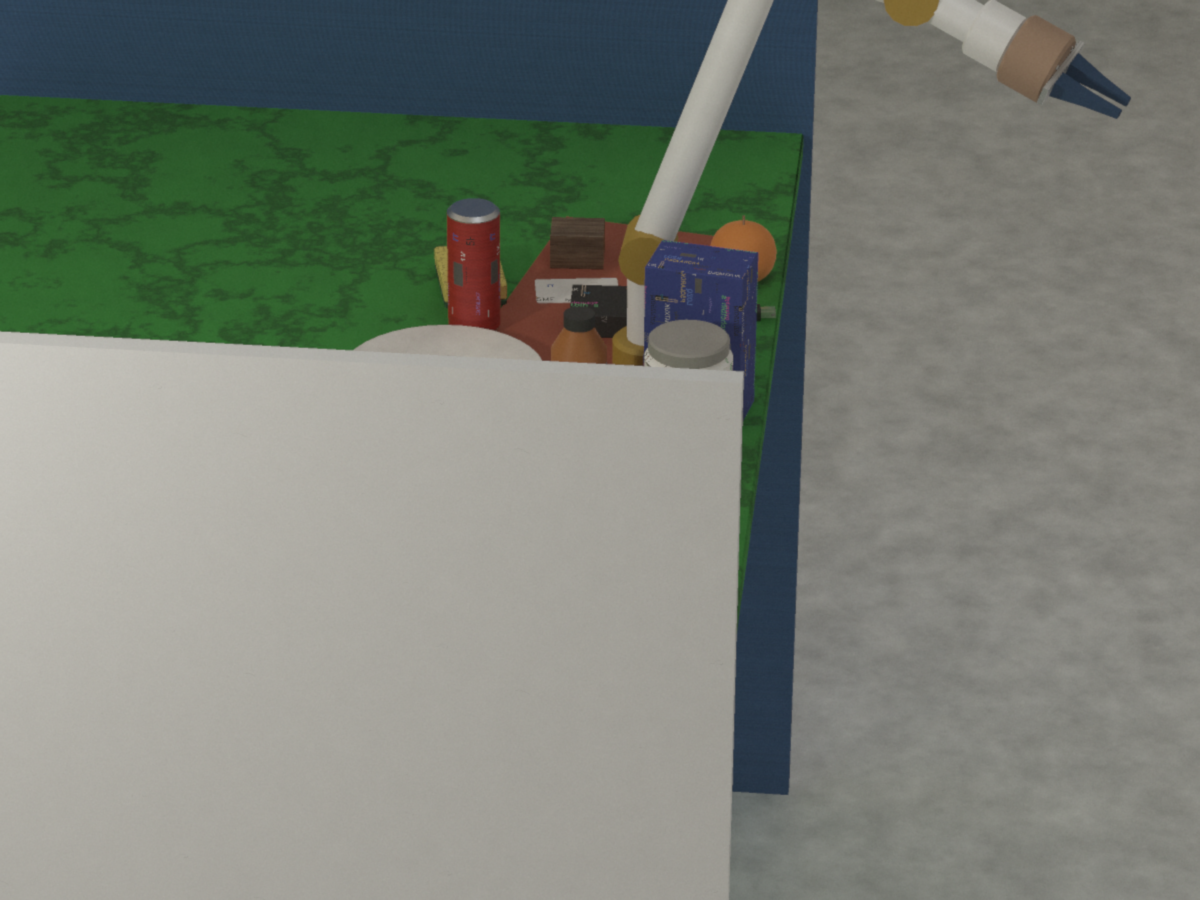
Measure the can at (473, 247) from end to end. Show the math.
True size ≈ 13.0 cm
Edges: (473, 198), (474, 326)
Size in pixels = √((474 - 473)² + (326 - 198)²) = 128 px
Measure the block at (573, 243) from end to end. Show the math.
True size ≈ 5.6 cm
Edges: (550, 243), (604, 243)
Size in pixels = 604 - 550 = 54 px
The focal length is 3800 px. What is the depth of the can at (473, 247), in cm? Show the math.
Depth = focal length × true size / size in pixels = 3800 × 13.0 / 128 = 385.9 cm
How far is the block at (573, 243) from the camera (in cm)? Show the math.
Depth = focal length × true size / size in pixels = 3800 × 5.6 / 54 = 394.1 cm
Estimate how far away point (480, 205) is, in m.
3.80
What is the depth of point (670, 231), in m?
3.69
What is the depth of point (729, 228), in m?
3.93
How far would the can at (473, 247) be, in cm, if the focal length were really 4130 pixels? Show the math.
Depth = focal length × true size / size in pixels = 4130 × 13.0 / 128 = 419.5 cm
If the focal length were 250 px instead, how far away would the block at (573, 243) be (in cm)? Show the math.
Depth = focal length × true size / size in pixels = 250 × 5.6 / 54 = 25.9 cm
